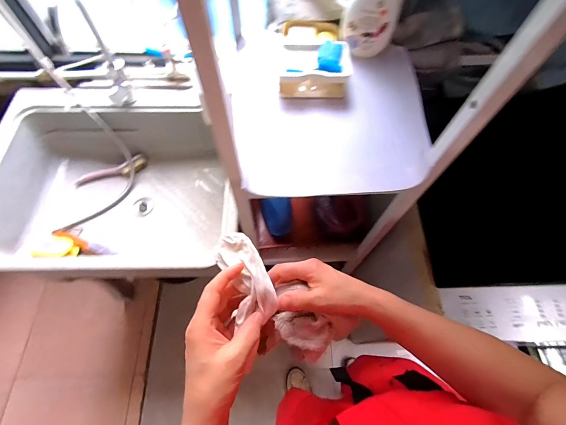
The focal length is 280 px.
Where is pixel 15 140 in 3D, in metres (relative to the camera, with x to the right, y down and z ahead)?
(-0.785, -0.212, 0.833)

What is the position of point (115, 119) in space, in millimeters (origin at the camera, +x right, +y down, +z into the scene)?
(-511, -285, 866)

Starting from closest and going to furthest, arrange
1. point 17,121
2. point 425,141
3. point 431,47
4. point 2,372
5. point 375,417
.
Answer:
point 375,417 → point 425,141 → point 431,47 → point 17,121 → point 2,372

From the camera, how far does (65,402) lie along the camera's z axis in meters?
1.25

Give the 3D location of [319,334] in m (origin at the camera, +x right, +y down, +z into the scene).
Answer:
(0.046, 0.154, 0.358)

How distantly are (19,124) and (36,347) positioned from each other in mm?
1044

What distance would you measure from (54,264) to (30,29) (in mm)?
665

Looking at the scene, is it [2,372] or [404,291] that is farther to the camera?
[2,372]

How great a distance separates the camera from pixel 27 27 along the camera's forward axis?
790 millimetres

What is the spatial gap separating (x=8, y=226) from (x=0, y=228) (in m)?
0.02

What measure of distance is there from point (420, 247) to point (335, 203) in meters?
0.25

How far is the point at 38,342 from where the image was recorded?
51.06 inches

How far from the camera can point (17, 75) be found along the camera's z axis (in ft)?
2.90

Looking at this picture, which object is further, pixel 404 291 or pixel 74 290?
pixel 74 290

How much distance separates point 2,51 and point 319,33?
0.93 m

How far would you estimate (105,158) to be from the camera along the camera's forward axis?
1004mm

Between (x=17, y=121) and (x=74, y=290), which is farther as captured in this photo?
(x=74, y=290)

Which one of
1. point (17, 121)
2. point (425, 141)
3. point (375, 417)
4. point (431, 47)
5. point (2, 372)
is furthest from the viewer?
point (2, 372)

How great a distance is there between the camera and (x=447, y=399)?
289mm

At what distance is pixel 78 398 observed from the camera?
1.26m

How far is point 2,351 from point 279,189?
1.60 metres

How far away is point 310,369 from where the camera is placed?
127.5cm

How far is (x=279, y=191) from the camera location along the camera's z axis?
49.7 centimetres
